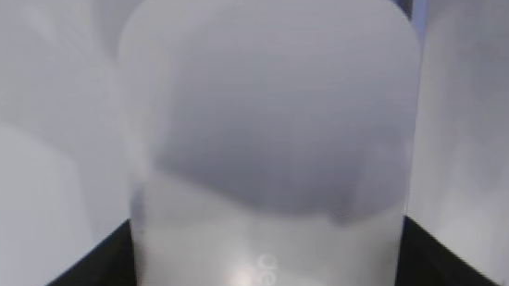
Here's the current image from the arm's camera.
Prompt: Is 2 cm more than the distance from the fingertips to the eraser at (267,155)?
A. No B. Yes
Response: A

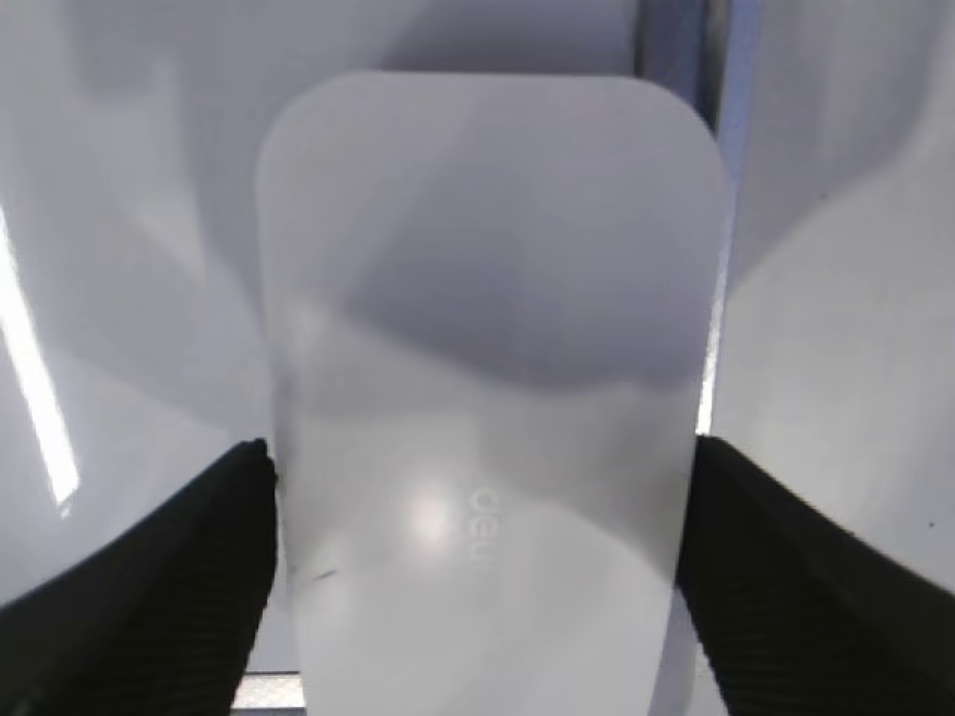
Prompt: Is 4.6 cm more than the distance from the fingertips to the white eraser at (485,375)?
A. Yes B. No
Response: A

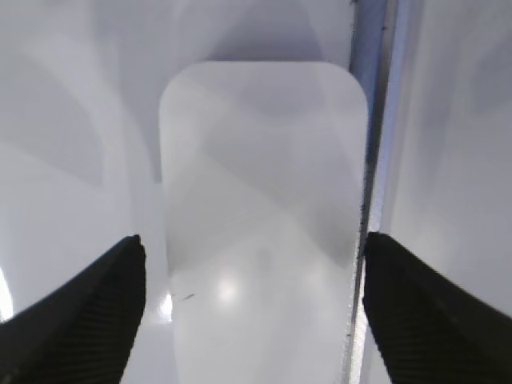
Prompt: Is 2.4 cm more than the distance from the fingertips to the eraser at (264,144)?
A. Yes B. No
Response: B

